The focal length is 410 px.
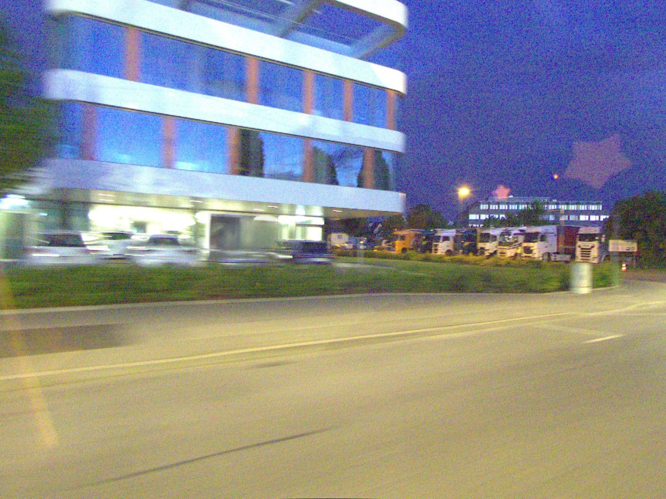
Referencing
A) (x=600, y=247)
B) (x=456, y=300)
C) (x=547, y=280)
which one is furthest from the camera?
(x=600, y=247)

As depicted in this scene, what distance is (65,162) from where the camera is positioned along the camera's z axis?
16820mm

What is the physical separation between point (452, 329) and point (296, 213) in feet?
67.1

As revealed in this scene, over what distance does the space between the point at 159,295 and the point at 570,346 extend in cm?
901

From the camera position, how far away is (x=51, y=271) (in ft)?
30.2

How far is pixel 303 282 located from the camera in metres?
13.0

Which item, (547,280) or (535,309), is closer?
(535,309)

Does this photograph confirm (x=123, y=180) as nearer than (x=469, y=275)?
No

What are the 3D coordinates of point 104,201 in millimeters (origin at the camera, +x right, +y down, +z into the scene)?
(-12746, -2583, 22909)

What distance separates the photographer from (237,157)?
66.6ft

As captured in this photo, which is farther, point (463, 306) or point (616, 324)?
point (463, 306)

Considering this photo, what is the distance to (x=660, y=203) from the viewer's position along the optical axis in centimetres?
3408

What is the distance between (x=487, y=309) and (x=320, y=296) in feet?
15.0

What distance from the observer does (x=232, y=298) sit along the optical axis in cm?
1070

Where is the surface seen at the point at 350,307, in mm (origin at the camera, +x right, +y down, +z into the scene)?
(451, 1431, 10518)

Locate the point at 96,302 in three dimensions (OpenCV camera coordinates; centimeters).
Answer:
(-536, 115, 929)

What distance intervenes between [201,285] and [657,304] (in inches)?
565

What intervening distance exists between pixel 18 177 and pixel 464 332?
14.0 meters

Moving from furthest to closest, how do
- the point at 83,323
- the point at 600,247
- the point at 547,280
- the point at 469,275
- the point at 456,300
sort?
the point at 600,247, the point at 547,280, the point at 469,275, the point at 456,300, the point at 83,323

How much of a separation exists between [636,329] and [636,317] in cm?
218

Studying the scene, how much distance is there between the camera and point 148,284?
10.4m

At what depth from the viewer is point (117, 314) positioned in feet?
28.6

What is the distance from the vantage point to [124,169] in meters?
17.7
